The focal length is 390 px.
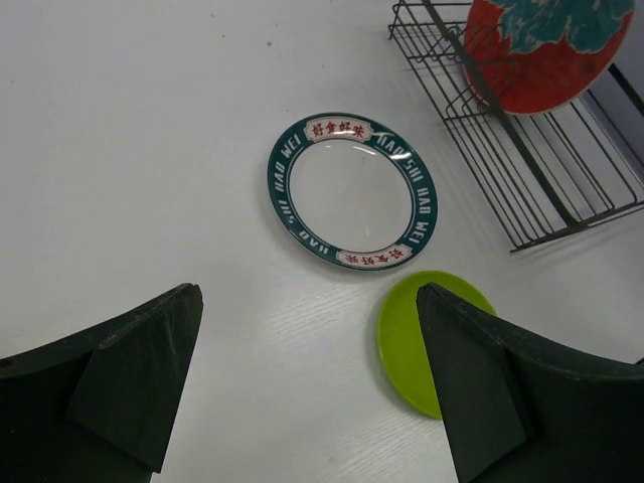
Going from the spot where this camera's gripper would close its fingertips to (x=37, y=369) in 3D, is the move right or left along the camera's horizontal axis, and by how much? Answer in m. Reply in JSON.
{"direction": "left", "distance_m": 0.046}

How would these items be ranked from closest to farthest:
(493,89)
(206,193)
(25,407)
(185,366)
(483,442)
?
(25,407) → (483,442) → (185,366) → (206,193) → (493,89)

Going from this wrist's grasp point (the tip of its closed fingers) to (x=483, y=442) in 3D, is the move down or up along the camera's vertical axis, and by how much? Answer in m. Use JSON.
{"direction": "down", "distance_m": 0.030}

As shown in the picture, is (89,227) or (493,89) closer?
(89,227)

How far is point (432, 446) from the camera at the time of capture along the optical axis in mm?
370

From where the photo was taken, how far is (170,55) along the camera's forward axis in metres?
0.453

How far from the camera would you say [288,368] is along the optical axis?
0.358 meters

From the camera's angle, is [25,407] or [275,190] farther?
[275,190]

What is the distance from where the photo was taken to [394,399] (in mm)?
376

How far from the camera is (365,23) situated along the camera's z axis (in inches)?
22.75

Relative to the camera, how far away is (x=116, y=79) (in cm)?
42.0

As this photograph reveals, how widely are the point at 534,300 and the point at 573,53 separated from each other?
302 millimetres

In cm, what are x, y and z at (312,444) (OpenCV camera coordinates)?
(-1.1, 17.1, 34.0)

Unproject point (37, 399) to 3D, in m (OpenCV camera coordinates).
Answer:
(-0.048, 0.026, 0.066)

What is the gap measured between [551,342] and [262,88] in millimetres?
459

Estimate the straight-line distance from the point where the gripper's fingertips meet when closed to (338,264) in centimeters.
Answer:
24.2

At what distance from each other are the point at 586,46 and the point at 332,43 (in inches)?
12.23

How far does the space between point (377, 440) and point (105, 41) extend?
0.507 m

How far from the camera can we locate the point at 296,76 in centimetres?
49.6

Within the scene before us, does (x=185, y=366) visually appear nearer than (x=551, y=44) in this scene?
Yes

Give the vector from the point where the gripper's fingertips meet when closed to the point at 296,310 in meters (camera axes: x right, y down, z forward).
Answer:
(-0.022, 0.045, 0.231)

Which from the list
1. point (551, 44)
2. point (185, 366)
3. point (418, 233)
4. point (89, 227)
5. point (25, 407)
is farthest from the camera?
point (551, 44)

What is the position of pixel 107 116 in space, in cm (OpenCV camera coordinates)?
(-22.4, -13.5, 40.1)

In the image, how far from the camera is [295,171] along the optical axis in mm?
432

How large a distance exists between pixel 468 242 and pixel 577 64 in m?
0.249

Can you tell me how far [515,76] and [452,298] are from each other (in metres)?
0.524

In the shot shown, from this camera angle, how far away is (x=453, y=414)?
0.113m
